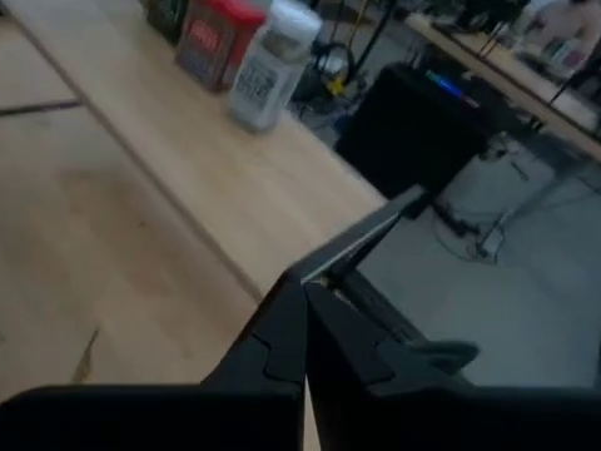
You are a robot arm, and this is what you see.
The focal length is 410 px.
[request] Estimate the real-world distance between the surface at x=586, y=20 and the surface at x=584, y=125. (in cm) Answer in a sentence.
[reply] The vector from the surface at x=586, y=20 to the surface at x=584, y=125 has a length of 50.4 cm.
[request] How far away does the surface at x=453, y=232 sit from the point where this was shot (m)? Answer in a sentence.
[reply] Along the camera's viewing axis, the surface at x=453, y=232 is 2.382 m out.
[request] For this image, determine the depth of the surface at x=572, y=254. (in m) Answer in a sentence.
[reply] Seen from the camera, the surface at x=572, y=254 lies at a depth of 2.874 m.
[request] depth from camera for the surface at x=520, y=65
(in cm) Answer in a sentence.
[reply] From where the picture was taken, the surface at x=520, y=65 is about 227.7 cm away.
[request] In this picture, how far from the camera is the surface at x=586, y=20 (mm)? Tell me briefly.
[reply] The surface at x=586, y=20 is at a depth of 2040 mm.
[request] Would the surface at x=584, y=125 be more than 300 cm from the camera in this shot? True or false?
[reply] False.
